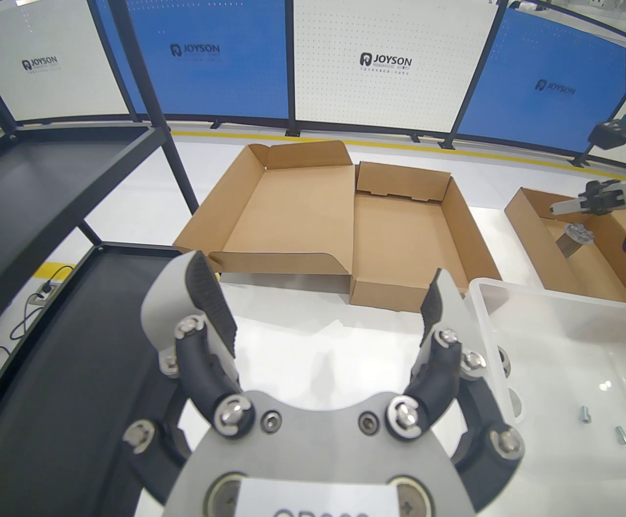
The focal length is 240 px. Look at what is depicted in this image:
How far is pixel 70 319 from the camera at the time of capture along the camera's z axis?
21.16 inches

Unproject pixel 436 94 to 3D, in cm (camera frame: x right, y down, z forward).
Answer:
(101.8, -133.4, 181.2)

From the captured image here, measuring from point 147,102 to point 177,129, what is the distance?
210.3 centimetres

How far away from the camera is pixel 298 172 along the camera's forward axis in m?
0.514

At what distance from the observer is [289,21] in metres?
1.480

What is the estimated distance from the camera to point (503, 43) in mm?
1441

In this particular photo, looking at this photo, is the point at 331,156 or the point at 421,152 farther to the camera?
the point at 421,152

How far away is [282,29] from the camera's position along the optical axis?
1.514m

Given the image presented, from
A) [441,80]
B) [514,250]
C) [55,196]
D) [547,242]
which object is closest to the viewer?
[55,196]

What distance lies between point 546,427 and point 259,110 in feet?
7.666

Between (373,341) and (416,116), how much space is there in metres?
2.293

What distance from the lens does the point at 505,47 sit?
1456mm

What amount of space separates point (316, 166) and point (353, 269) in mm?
257

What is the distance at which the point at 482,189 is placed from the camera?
1.695m

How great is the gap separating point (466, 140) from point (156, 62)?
2.701 metres

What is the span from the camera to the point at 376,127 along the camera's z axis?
2.061m

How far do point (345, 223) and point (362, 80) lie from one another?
1.962 metres

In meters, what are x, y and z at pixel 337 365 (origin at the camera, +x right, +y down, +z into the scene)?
(0.035, 0.139, 0.304)

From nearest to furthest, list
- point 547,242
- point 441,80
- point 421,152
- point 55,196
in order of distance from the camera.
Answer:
point 55,196 < point 547,242 < point 441,80 < point 421,152

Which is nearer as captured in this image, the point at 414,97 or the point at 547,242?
the point at 547,242

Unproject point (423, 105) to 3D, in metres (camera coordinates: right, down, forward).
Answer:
(0.940, -1.287, 1.887)

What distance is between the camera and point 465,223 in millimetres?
428
